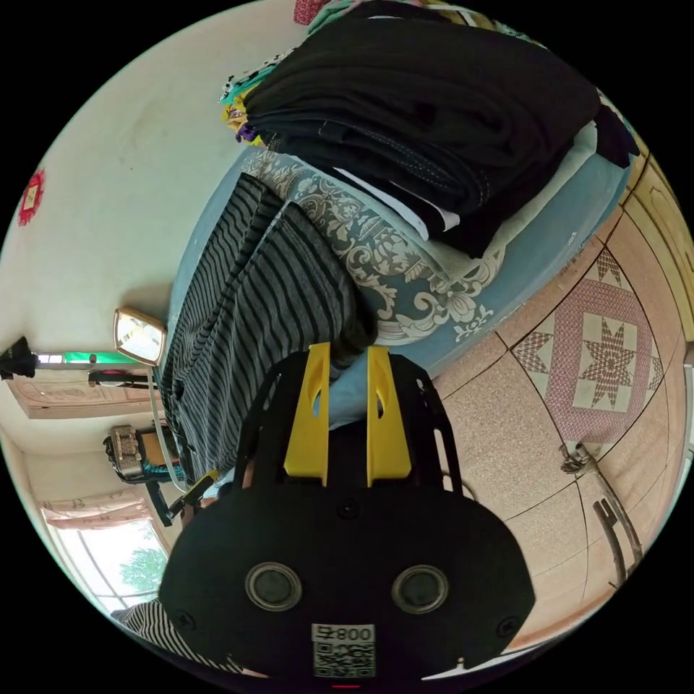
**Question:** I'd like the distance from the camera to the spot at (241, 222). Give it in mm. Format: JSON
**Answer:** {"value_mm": 385}

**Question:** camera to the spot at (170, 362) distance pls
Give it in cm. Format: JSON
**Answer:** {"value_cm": 68.7}

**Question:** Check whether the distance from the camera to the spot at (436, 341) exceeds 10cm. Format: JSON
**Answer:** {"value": true}

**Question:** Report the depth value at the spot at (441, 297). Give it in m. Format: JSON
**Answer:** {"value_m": 0.195}

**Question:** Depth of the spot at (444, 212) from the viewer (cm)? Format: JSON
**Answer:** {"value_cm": 12.6}

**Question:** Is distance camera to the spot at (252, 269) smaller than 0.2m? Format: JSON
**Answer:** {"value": false}

